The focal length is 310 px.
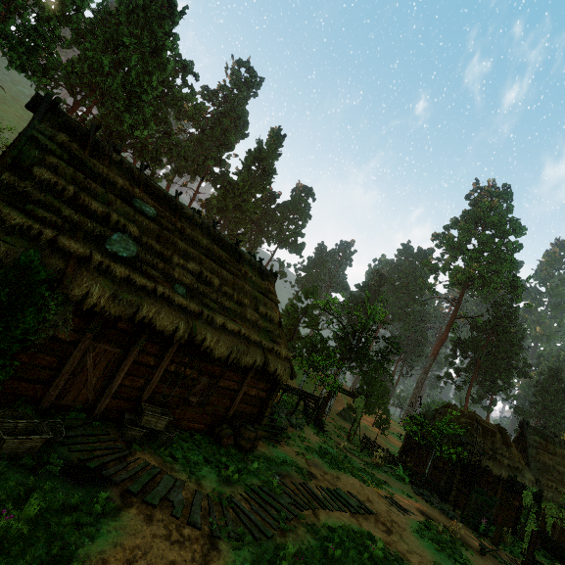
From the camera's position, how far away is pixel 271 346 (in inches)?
562

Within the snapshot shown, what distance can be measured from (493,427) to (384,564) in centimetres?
2007

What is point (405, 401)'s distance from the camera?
253 ft

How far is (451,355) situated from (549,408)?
58.7ft

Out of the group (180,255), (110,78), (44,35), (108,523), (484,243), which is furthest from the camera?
(484,243)

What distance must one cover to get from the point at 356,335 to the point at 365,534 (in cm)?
2582

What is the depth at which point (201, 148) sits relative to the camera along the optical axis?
50.4 metres

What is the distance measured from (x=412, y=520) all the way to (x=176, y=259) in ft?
49.3

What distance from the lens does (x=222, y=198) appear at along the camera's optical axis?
50.4m

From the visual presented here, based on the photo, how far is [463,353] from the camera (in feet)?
189

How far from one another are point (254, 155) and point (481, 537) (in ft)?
176

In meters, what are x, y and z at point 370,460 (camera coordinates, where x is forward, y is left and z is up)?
(23.01, -6.42, -12.88)

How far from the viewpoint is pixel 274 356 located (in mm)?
14335

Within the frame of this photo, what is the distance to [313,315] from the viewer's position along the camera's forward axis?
4489cm

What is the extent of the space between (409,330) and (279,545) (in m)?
69.1

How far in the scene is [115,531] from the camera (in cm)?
596

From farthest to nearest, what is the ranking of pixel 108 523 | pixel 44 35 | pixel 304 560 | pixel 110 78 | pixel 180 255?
pixel 110 78, pixel 44 35, pixel 180 255, pixel 304 560, pixel 108 523

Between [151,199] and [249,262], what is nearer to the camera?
[151,199]

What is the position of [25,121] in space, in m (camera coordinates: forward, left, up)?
(61.53, 49.81, 31.34)

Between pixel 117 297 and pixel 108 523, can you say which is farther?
pixel 117 297

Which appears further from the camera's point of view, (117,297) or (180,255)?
(180,255)

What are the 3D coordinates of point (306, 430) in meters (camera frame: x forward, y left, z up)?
(20.13, -1.58, -9.31)

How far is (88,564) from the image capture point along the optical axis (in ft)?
17.1
